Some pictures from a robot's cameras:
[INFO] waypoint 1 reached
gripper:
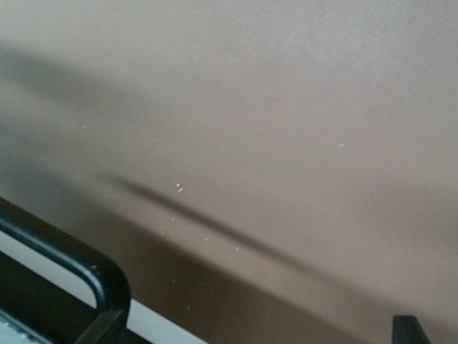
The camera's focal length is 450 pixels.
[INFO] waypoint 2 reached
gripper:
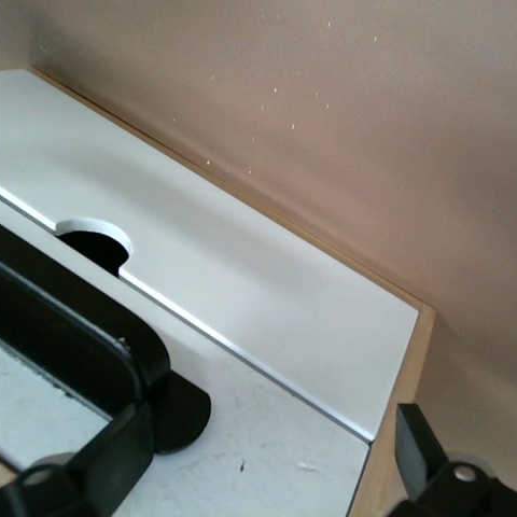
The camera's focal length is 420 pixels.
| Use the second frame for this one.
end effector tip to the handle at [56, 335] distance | 8 cm |
